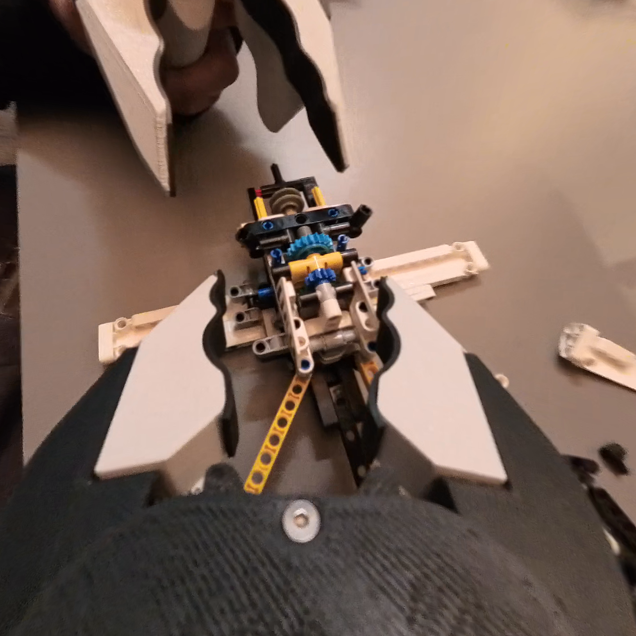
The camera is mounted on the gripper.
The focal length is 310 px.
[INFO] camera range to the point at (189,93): 18 cm
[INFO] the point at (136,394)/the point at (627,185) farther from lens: The point at (627,185)
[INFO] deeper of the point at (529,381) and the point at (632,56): The point at (632,56)
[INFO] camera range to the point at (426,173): 23 cm
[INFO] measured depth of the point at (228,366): 18 cm
